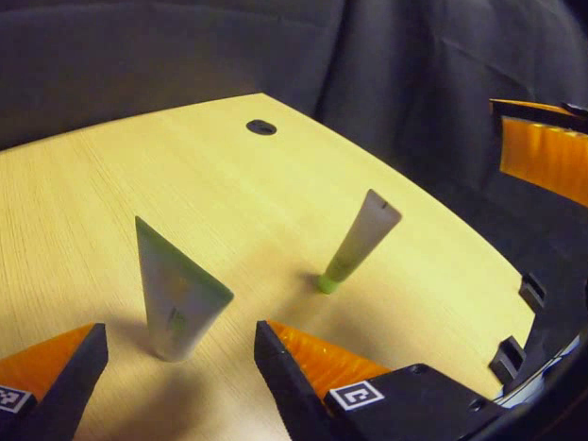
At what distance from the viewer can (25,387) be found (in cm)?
5.2

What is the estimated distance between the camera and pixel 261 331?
0.14 meters

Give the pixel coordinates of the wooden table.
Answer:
(0,244)

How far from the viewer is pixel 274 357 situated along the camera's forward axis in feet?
0.40

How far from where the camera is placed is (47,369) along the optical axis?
0.218 ft
